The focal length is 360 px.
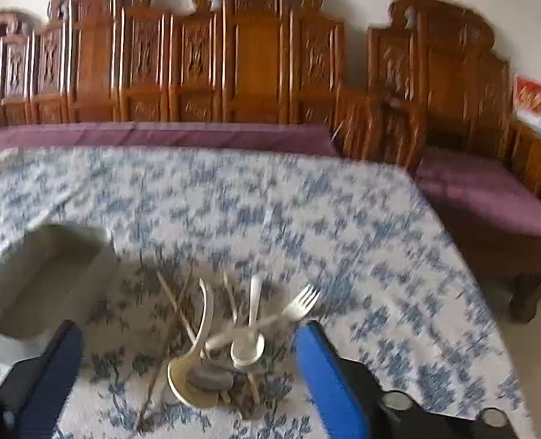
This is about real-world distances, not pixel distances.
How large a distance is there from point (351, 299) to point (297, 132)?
1013 mm

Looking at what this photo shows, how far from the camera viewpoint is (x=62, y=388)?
0.085 meters

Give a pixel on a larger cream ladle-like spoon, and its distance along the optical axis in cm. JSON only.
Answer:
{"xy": [193, 361], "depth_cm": 31.9}

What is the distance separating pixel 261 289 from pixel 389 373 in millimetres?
183

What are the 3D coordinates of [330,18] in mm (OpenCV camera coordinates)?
(282, -807, 1307)

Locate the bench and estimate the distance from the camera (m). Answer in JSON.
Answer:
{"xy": [133, 136], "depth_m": 1.263}

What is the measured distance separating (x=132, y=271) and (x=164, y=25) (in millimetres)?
1259

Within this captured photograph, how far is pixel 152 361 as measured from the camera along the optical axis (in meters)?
0.336

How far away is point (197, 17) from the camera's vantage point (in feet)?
4.311

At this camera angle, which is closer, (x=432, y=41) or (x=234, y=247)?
(x=234, y=247)

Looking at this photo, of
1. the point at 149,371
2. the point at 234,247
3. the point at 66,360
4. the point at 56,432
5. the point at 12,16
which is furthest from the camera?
the point at 12,16

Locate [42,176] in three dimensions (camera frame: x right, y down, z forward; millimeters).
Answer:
(-498, -101, 687)

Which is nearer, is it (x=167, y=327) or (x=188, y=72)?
(x=167, y=327)

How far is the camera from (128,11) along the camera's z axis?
129.1 cm

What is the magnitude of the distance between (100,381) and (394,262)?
16.72 inches

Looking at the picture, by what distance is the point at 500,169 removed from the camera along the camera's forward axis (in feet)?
4.234

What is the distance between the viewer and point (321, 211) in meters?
0.638

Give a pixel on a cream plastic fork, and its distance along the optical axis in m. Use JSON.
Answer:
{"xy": [301, 305], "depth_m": 0.424}

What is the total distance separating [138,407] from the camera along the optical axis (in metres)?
0.286

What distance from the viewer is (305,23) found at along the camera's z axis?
4.302ft
